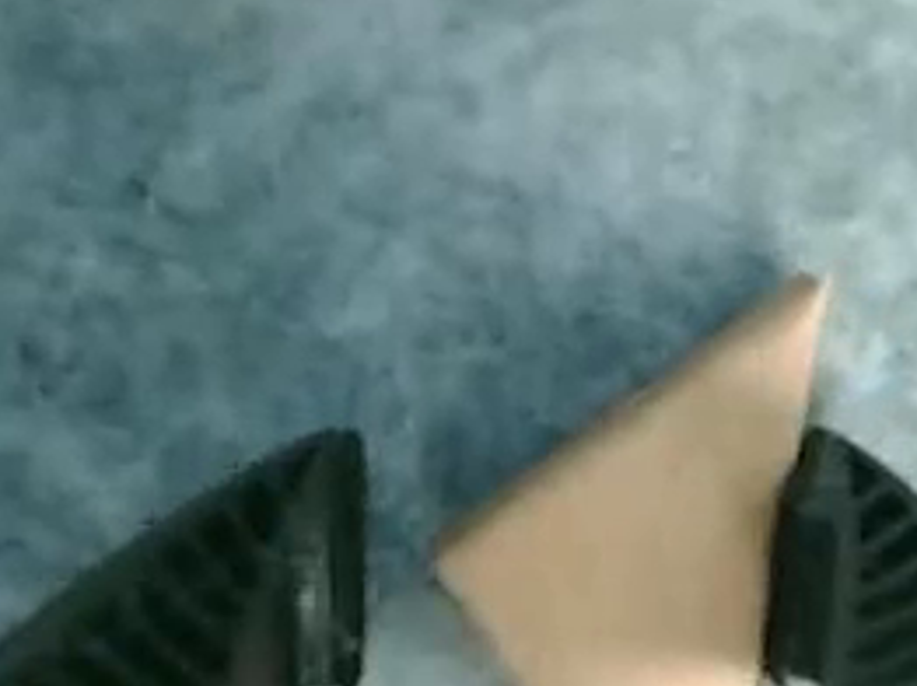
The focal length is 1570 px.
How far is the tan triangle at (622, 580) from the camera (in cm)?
11.1
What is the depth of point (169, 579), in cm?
10.2
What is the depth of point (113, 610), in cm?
9.9
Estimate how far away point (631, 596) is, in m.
0.11
